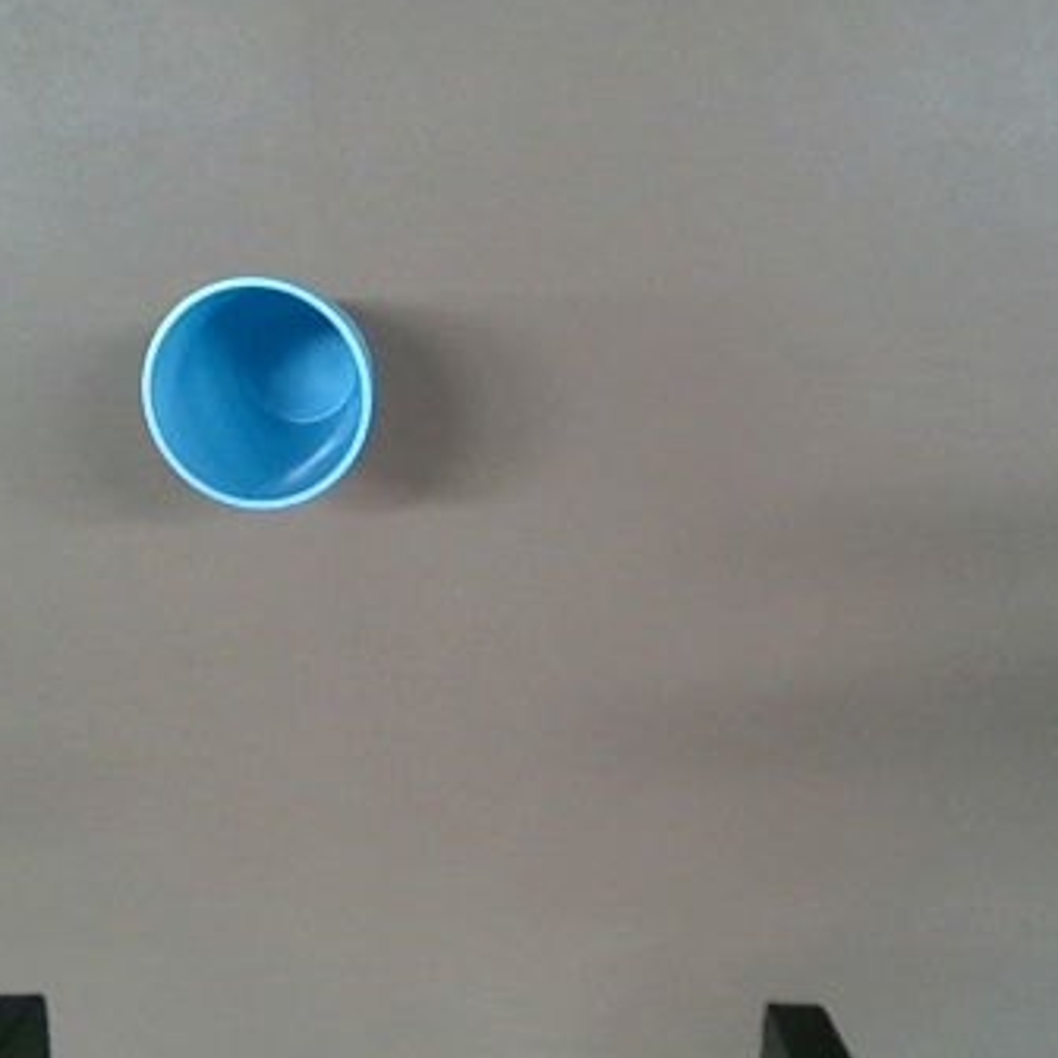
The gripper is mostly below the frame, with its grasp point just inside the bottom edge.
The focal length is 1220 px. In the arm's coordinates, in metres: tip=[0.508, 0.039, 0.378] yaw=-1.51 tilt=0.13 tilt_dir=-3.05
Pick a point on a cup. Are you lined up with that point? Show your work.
Cup: at (256, 373)
Going straight down, the gripper lands at: (460, 512)
Error right in the picture ~ -0.084 m
Error up in the picture ~ 0.061 m
Picture right, in the arm's axes = (cos(yaw), sin(yaw)) = (cos(-1.51), sin(-1.51)) = (0.061, -0.998)
Picture up, in the arm's axes = (-sin(yaw), cos(yaw)) = (0.998, 0.061)
Move = error right * picture right + error up * picture up = -0.084 * (0.061, -0.998) + 0.061 * (0.998, 0.061) = (0.056, 0.088) m
Goal = tip + move = (0.508, 0.039) + (0.056, 0.088) = (0.564, 0.127) m
Distance to move = sqrt(0.056**2 + 0.088**2) = 0.104 m
Lined up (within 0.02 m)? 0.104 >= 0.02, so no
